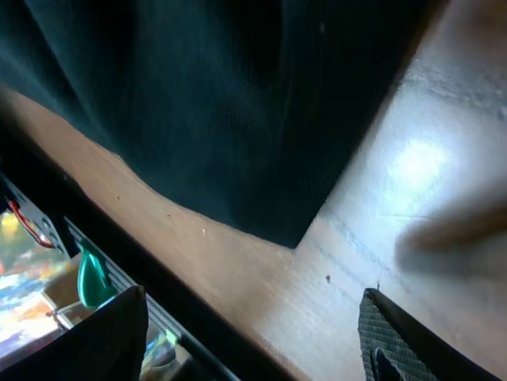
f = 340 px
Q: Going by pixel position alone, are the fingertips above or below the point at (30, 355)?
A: Above
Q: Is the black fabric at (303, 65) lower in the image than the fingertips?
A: No
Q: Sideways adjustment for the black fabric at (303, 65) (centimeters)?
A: Right: 1.0cm
